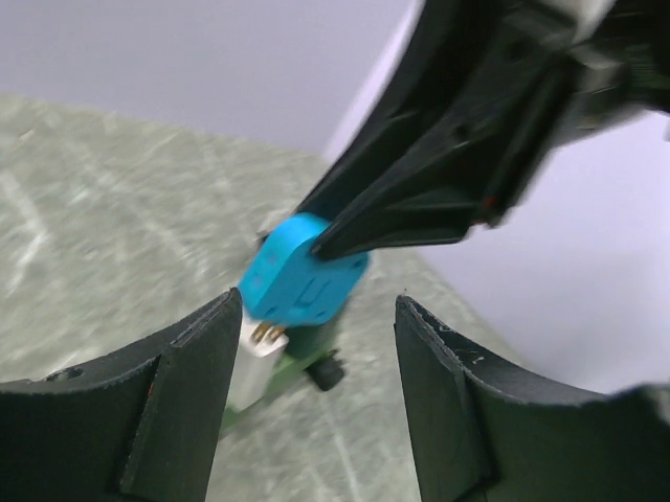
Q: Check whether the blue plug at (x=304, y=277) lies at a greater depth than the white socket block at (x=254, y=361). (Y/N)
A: N
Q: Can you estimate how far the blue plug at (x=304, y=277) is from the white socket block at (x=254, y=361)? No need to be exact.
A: about 10 cm
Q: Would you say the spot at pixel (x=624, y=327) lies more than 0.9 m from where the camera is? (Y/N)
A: N
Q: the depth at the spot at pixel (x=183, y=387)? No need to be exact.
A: about 9 cm
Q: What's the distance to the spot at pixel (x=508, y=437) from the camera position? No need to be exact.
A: about 5 cm
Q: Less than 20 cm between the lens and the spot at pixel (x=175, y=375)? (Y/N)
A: Y
